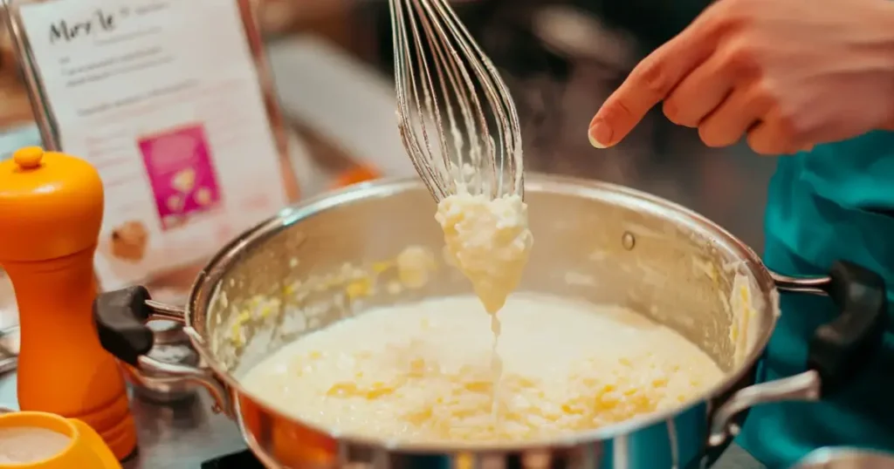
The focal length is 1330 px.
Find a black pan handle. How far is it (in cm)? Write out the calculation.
Location: (824, 345)
Opposite edges: (715, 448), (883, 279)
Apparent span = √((883 − 715)² + (448 − 279)²) = 238 px
True span ≈ 11.0 cm
Distance from the camera = focal length × true span ÷ apparent span = 1330 × 11.0 ÷ 238 = 61.5 cm
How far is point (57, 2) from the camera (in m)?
0.82
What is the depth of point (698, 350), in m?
0.81
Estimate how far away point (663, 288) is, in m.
0.82
